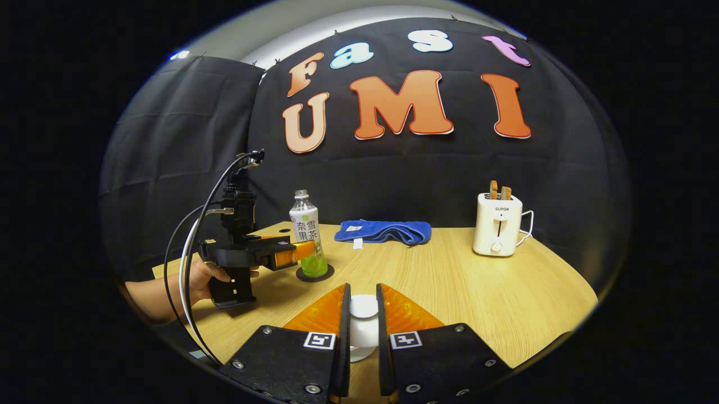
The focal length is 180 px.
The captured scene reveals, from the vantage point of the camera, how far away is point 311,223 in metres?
0.330

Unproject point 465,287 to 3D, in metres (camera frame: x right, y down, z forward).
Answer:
(0.189, 0.166, 0.258)

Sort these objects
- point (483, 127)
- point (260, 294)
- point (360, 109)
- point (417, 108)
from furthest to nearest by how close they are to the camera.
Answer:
point (360, 109), point (417, 108), point (483, 127), point (260, 294)

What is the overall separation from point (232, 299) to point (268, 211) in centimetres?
88.7

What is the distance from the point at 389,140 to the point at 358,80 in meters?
0.372

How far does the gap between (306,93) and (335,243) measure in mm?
855

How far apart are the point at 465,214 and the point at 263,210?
1069mm

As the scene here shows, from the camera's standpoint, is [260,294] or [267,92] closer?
[260,294]

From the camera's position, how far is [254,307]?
23.6 cm

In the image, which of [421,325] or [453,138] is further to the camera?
[453,138]

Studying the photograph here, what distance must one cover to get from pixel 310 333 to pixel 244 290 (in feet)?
0.698

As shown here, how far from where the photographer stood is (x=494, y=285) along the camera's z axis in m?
0.234

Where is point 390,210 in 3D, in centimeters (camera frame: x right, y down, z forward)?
(10.8, 1.5, 67.7)

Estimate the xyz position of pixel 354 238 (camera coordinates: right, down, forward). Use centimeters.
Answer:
(-2.5, 11.8, 58.6)

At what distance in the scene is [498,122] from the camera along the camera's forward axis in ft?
1.292

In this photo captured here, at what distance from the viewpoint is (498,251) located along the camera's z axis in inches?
12.59

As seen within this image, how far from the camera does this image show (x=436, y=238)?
1.741 ft

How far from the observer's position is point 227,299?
17.7 cm

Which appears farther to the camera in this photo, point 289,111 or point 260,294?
point 289,111

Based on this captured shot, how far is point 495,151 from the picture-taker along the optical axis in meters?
0.436

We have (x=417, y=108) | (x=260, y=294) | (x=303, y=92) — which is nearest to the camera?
(x=260, y=294)

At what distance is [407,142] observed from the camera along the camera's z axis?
57.6 cm

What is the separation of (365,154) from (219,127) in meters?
0.928
